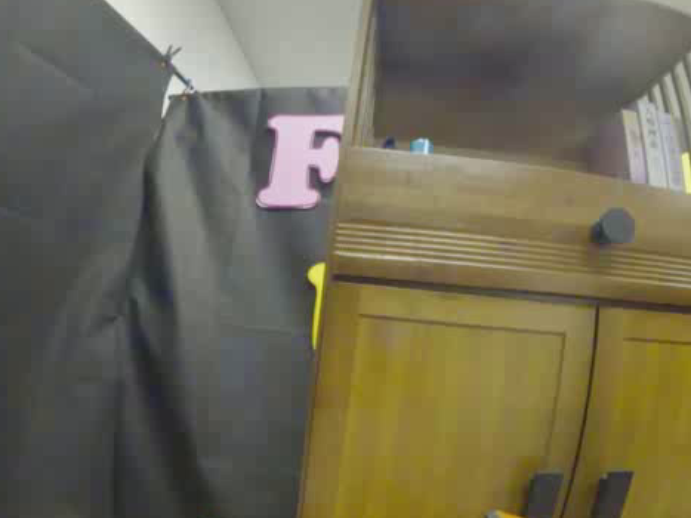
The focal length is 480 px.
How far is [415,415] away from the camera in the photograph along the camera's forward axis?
0.426 m

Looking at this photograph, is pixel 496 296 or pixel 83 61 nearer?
pixel 496 296

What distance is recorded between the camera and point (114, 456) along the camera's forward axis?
1.113m

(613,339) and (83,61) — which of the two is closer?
(613,339)

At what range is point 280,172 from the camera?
140.3 centimetres

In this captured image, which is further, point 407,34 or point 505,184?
point 407,34

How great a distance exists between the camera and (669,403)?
0.400 meters

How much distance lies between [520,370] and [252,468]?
0.948 meters

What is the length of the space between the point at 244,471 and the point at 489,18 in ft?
4.283

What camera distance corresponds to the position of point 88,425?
1.031 meters

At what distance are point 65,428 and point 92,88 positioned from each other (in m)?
1.055

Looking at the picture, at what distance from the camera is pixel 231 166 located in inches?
56.22

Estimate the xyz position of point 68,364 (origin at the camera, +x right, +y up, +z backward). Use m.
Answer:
(-0.696, -0.292, -1.014)

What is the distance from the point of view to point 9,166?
85.5cm

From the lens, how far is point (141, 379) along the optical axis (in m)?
1.188

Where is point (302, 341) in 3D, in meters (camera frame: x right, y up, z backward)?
(-0.114, -0.246, -1.228)

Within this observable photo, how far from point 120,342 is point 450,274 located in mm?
1101

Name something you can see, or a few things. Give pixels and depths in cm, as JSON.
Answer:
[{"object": "shoe cabinet", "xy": [531, 397], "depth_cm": 42.5}]
